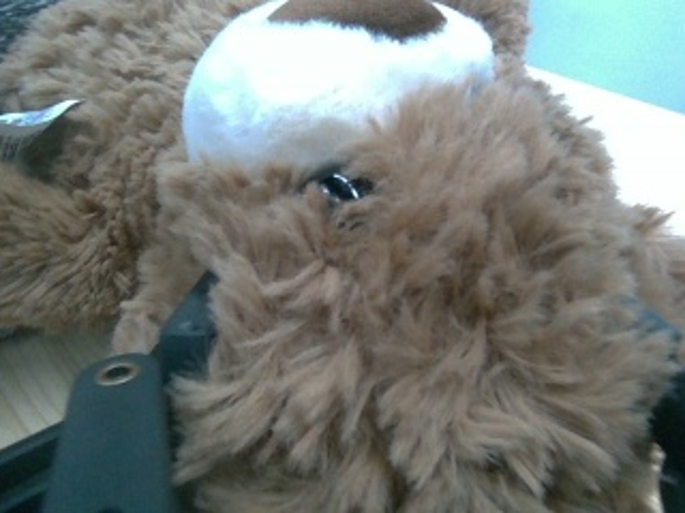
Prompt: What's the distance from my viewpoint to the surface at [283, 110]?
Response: In camera coordinates, the surface at [283, 110] has a depth of 3.2 inches.

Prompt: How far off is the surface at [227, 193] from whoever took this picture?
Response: The surface at [227, 193] has a depth from the camera of 3.2 inches.

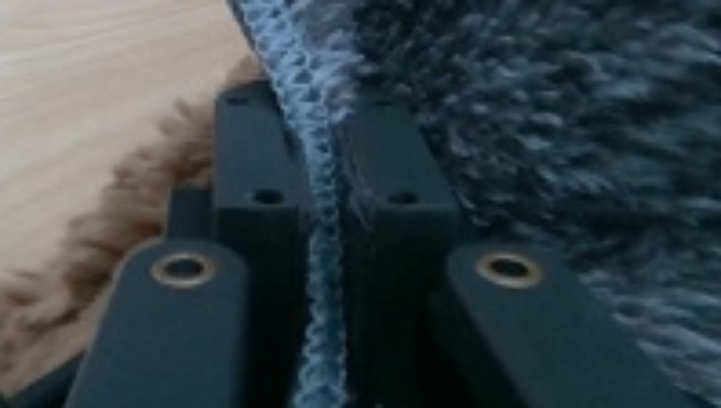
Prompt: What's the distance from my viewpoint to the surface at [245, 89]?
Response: In camera coordinates, the surface at [245, 89] has a depth of 4.5 inches.

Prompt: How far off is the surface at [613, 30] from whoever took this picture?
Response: The surface at [613, 30] has a depth from the camera of 4.9 inches.

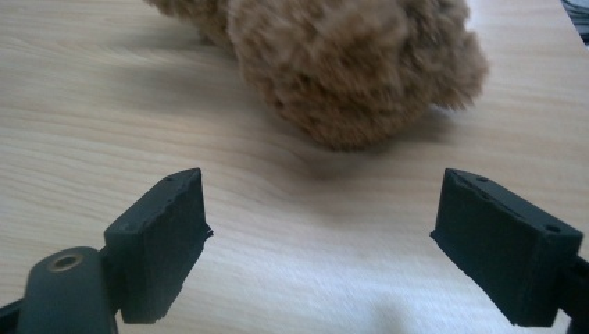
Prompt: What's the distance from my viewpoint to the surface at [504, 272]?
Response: In camera coordinates, the surface at [504, 272] has a depth of 2.8 inches.

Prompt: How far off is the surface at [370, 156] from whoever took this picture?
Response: The surface at [370, 156] has a depth from the camera of 7.4 inches.

